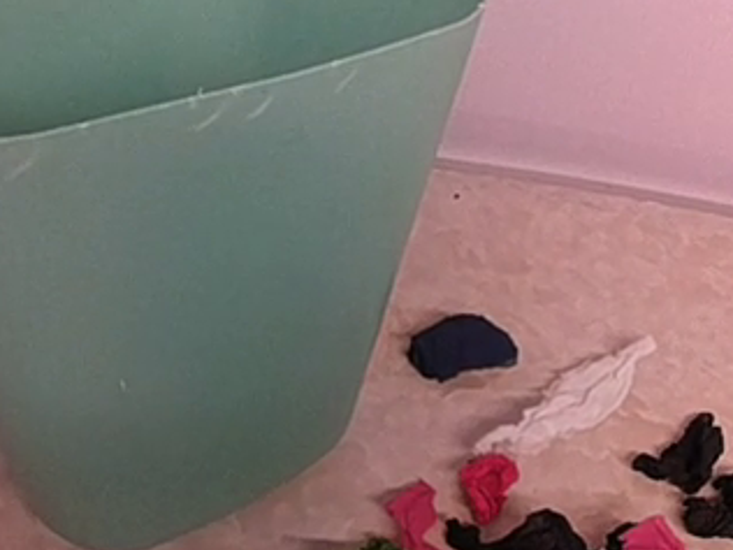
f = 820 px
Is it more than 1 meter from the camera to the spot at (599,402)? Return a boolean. false
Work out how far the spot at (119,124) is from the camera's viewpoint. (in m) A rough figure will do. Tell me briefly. 0.18 meters.
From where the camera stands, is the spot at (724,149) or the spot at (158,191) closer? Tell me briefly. The nearer one is the spot at (158,191).
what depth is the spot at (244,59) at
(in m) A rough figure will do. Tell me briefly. Estimated at 0.41 meters.
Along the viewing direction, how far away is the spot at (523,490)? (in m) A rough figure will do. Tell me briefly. About 0.43 meters.
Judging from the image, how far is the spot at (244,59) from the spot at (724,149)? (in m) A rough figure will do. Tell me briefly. They're about 0.42 meters apart.
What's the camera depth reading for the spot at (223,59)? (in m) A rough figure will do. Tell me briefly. Estimated at 0.41 meters.
